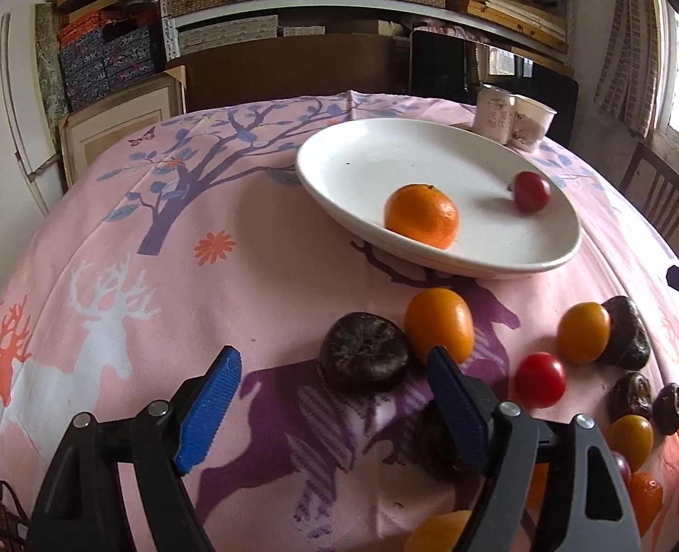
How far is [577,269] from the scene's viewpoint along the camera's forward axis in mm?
189

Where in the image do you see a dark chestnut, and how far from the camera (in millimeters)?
(365, 352), 122 millimeters

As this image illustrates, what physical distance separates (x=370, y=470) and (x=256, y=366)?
0.07m

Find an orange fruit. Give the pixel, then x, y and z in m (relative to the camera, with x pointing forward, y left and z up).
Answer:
(440, 325), at (0.121, -0.044, -0.021)

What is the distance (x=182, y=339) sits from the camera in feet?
0.47

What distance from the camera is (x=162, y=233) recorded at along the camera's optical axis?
20.5 cm

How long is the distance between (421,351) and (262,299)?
0.09 meters

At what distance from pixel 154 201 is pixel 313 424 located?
252 millimetres

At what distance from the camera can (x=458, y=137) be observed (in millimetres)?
301

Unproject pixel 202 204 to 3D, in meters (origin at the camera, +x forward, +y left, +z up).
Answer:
(0.233, 0.122, 0.064)

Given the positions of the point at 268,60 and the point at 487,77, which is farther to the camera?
the point at 487,77

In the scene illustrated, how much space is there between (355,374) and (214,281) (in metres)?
0.11

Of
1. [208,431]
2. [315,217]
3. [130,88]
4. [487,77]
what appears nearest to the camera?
[208,431]

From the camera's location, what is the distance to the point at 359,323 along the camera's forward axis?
0.430 ft

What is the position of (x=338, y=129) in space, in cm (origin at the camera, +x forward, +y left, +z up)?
(27.3, 0.1, 15.1)

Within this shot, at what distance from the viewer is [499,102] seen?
32.1 cm

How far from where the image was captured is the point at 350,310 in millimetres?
161

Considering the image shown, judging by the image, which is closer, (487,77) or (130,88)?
(130,88)

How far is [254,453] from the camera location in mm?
107
